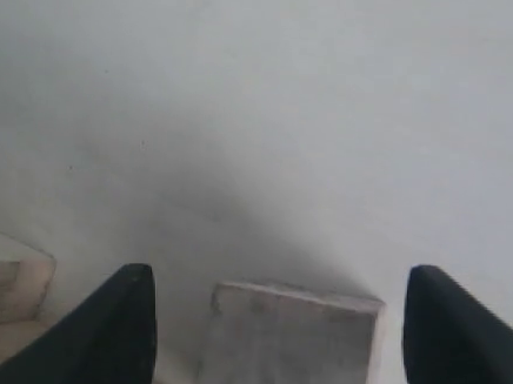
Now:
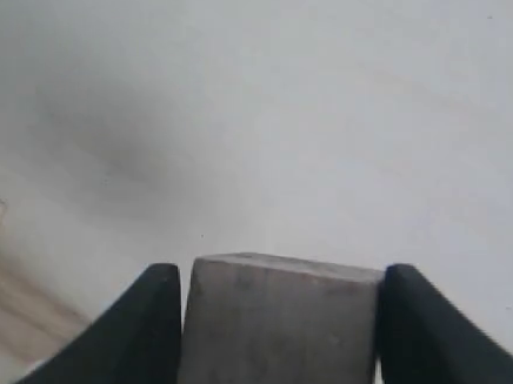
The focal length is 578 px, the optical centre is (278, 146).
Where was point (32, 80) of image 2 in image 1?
[64, 115]
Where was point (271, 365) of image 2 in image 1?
moved
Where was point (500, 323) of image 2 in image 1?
out of view
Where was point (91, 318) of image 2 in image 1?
[162, 381]
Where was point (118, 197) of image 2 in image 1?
[173, 235]
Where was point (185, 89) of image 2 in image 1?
[230, 97]
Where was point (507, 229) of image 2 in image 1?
out of view
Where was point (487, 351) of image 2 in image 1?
on the gripper
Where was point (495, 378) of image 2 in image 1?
on the gripper
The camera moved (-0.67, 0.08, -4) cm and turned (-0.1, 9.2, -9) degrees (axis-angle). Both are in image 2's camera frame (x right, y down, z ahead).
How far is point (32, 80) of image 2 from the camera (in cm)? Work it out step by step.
In image 1: (64, 115)
Lens distortion: small
With the camera's turn undone = (64, 115) rotated by (0.1, -9.2, 9) degrees = (-40, 68)
Parallax in x = -40 - 32 = -72 px
Pixels from centre = -40 - 278 = -318 px
Depth = (focal length * move right - pixels from centre * move ahead) / parallax = (578 * (-0.67) - (-318) * (-4)) / (-72) = (-387.26 - 1272) / (-72) = -1659.26 / (-72) = 23.0 cm
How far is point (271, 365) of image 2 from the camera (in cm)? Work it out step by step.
In image 1: it moved, so can't triangulate
Estimated depth ~ 10.5 cm
